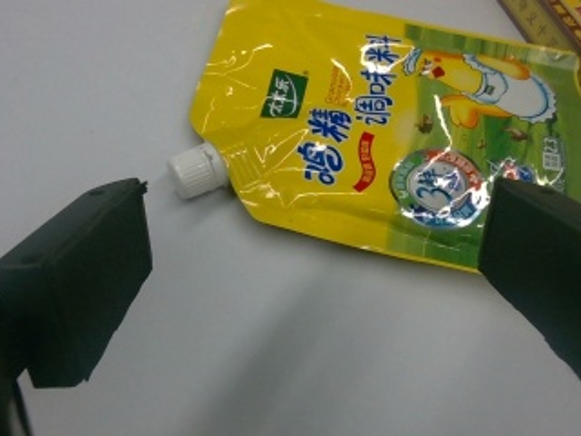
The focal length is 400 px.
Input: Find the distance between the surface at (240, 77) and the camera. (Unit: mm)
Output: 207 millimeters.
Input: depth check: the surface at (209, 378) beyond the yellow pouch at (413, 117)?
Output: No.
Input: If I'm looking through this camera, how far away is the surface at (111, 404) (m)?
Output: 0.144 meters.
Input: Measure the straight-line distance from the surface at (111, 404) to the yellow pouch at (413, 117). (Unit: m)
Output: 0.182 meters.
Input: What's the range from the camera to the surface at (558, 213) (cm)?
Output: 7.4 centimeters.
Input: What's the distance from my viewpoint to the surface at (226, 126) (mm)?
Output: 192 millimeters.
